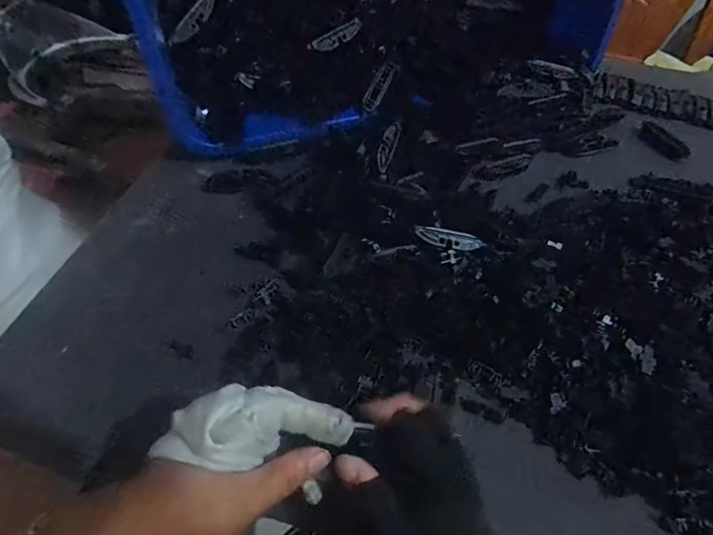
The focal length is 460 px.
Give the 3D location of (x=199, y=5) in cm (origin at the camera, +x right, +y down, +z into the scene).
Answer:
(-18.9, -31.7, 58.4)

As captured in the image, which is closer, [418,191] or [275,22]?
[418,191]

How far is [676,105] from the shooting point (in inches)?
26.74

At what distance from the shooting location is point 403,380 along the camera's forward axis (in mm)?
396

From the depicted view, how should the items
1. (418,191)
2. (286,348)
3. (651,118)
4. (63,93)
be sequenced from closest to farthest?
(286,348) → (418,191) → (651,118) → (63,93)

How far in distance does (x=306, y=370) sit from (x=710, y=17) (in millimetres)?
1535

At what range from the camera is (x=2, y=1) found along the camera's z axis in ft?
3.724

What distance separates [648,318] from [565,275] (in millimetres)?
78

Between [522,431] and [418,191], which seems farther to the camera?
[418,191]

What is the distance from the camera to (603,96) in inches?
27.07

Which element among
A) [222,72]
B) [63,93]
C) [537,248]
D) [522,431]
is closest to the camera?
[522,431]

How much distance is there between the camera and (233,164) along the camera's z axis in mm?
570

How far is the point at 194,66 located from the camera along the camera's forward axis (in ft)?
1.917

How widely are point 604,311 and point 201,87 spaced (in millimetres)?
516

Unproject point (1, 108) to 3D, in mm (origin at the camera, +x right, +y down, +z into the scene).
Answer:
(-788, -353, 1095)

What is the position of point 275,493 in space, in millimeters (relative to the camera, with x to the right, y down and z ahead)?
(-45, 127, 261)

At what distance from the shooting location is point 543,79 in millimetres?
636

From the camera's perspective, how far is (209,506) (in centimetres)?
24.1

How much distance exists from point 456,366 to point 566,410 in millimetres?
95

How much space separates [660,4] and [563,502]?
147.1cm

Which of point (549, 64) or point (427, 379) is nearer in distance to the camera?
point (427, 379)

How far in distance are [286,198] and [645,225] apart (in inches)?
15.82

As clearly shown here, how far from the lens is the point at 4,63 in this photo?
3.899ft
